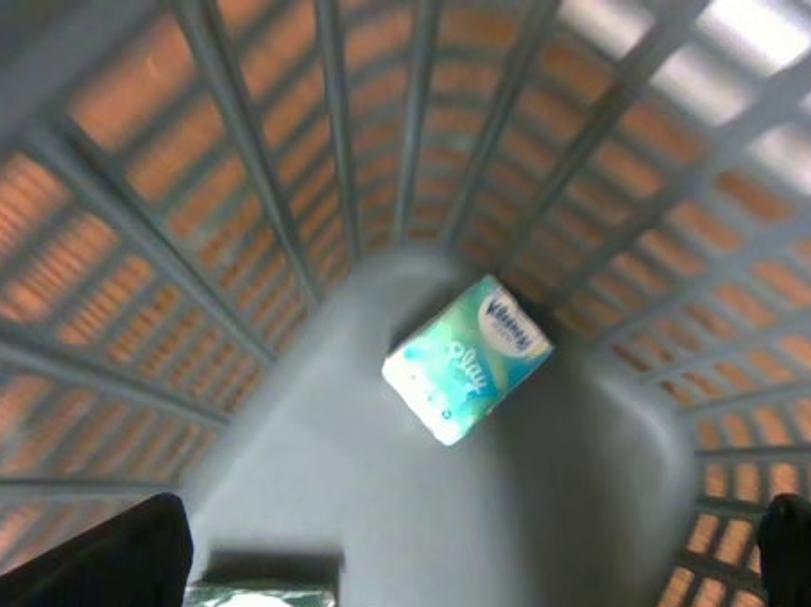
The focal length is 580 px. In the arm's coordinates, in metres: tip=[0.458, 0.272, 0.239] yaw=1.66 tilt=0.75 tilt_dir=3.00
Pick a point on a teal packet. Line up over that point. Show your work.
Teal packet: at (478, 348)
Where the gripper would land: (379, 496)
Offset right in the picture ≈ 0.044 m
Offset up in the picture ≈ 0.072 m
Picture right, in the arm's axes = (cos(yaw), sin(yaw)) = (cos(1.66), sin(1.66)) = (-0.089, 0.996)
Picture up, in the arm's axes = (-sin(yaw), cos(yaw)) = (-0.996, -0.089)
Move = offset right * picture right + offset up * picture up = 0.044 * (-0.089, 0.996) + 0.072 * (-0.996, -0.089) = (-0.076, 0.037) m
Goal = tip + move = (0.458, 0.272) + (-0.076, 0.037) = (0.382, 0.309) m
Distance to move = sqrt((-0.076)^2 + 0.037^2) = 0.085 m
Lined up to begin with (within 0.02 m)? 0.085 >= 0.02, so no
